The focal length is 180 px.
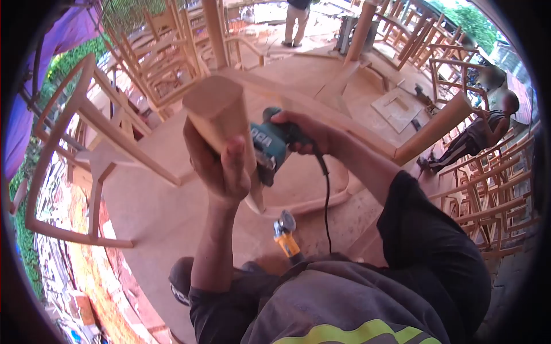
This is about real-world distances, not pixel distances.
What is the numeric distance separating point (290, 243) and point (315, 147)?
48.6 cm

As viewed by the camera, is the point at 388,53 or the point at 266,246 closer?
the point at 266,246

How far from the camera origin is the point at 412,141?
34.0cm

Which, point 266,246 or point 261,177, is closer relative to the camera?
point 261,177

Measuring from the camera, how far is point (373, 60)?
1280 millimetres

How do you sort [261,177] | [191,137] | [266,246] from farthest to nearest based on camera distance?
[266,246]
[261,177]
[191,137]

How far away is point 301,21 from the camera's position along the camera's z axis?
6.852 feet

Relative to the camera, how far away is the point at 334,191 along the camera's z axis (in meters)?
0.828

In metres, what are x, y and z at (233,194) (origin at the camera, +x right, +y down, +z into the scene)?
(-0.049, 0.029, 0.194)

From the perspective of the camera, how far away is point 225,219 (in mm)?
234

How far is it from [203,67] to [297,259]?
5.653ft

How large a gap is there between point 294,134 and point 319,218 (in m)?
0.561

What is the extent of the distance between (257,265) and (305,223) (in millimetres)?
287

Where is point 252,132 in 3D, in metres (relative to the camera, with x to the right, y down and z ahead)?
(-0.042, -0.065, 0.305)

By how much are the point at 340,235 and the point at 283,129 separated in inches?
25.01

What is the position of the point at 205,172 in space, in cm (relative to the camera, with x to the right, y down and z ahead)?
(-7.3, 0.3, 17.2)

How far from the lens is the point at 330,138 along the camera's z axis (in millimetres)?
326

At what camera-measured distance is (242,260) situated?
2.270 feet

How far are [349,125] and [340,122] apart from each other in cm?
3.0

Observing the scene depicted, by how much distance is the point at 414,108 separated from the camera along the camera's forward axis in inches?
41.63

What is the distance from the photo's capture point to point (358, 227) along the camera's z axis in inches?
30.04

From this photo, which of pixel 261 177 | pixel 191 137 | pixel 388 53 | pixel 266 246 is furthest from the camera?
pixel 388 53
